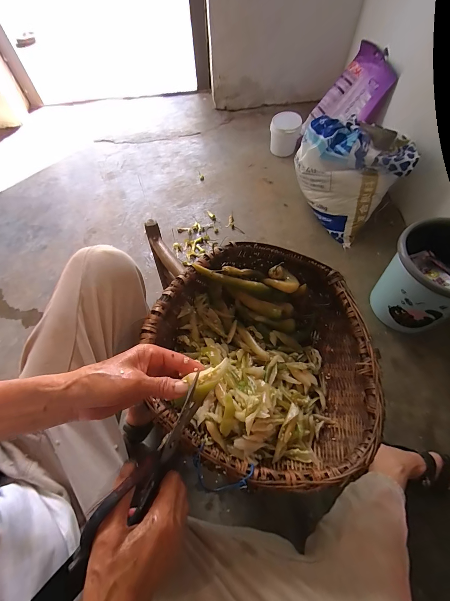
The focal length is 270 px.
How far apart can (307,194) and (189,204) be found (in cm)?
49.6

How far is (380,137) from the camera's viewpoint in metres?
0.906

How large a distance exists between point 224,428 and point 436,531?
69.9 centimetres

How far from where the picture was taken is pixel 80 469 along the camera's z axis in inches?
13.61

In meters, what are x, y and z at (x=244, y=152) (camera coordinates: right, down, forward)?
(0.094, -0.737, 1.331)

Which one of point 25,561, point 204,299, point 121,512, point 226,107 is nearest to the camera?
point 121,512

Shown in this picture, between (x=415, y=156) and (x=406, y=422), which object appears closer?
(x=406, y=422)

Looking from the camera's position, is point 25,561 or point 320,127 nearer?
point 25,561

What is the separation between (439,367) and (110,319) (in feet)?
2.973

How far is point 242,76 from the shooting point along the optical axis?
1.379m

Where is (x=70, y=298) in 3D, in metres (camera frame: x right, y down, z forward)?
(-0.214, -0.004, 0.371)

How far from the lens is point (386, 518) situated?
481 millimetres

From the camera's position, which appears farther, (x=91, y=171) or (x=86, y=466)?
(x=91, y=171)

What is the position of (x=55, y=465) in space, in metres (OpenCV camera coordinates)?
(-0.225, 0.219, 0.359)

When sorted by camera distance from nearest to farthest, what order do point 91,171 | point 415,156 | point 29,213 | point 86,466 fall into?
point 86,466
point 415,156
point 29,213
point 91,171

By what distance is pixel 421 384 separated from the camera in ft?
2.581

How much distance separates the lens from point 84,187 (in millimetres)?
1193

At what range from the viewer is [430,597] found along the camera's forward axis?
591 mm

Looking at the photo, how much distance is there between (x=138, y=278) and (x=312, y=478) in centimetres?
36.3

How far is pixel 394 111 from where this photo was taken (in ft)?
3.442

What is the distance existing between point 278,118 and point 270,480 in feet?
4.410

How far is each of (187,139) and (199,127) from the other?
10.6 centimetres

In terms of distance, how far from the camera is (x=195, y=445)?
344 millimetres
